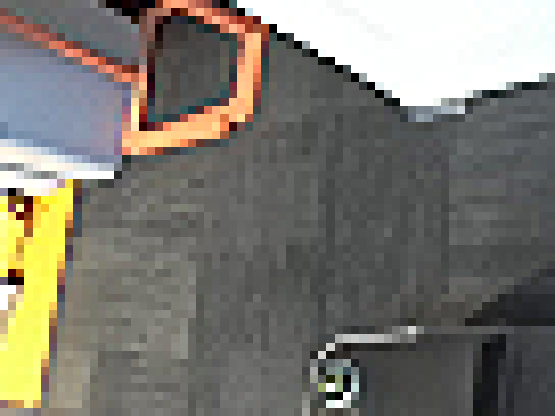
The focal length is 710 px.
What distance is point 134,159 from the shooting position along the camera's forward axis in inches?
72.22

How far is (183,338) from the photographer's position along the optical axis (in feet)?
5.001

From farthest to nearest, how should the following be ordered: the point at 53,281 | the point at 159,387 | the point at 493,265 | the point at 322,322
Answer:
the point at 53,281, the point at 159,387, the point at 322,322, the point at 493,265

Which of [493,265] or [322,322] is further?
[322,322]

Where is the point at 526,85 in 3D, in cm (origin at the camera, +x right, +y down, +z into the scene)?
(38.0, -18.7, 107.6)

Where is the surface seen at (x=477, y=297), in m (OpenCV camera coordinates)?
(0.299, 0.134, 1.054)

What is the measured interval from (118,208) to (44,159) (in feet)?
0.854

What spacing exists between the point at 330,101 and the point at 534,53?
1.535 ft

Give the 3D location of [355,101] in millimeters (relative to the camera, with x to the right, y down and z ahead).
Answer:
(146, -199, 1333)

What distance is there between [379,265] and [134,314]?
0.709 meters

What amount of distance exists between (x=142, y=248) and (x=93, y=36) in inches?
20.03

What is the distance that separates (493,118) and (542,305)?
1.004 ft

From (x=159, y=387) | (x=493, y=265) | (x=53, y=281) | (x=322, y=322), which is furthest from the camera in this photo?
(x=53, y=281)

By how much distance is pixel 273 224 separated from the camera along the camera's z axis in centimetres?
141.3

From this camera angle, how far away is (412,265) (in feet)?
3.788

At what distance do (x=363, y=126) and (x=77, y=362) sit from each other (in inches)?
38.74

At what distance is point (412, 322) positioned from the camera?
1129 millimetres

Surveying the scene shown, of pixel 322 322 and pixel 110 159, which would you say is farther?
pixel 110 159

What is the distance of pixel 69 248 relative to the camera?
196.3 centimetres

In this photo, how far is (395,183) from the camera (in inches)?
47.92

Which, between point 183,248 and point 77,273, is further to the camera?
point 77,273

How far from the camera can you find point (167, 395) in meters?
1.510

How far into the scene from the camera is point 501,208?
3.471 ft
